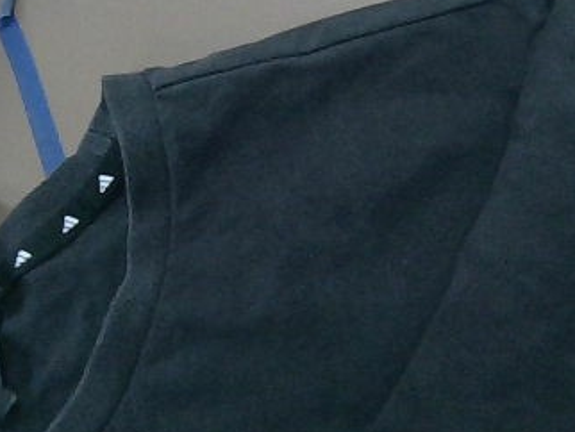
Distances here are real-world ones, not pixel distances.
Query: distance pixel 516,65 and pixel 208,172
Round it.
Result: ~10 cm
Query: What distance separates pixel 108,191 from pixel 159,277? Round it.
Result: ~4 cm
Query: How much distance separates the camera from pixel 108,191? Round it.
Result: ~28 cm
Query: Estimate the true distance between pixel 13,125 and pixel 0,266. Round it.
Result: ~6 cm
